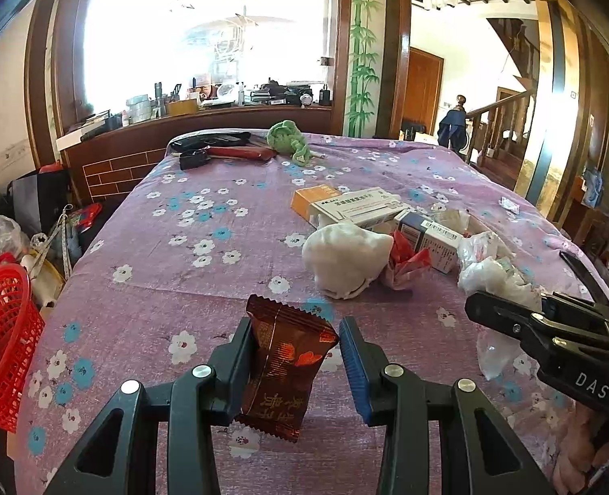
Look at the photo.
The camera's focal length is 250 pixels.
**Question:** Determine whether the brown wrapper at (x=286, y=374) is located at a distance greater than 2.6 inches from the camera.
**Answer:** Yes

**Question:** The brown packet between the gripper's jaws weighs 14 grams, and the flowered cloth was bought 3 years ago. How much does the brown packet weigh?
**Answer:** The brown packet weighs 14 grams.

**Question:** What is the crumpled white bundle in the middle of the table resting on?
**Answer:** It is resting on the flowered cloth that covers the table.

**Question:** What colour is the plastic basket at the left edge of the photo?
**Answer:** Red

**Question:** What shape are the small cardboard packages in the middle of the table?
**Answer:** Rectangular boxes

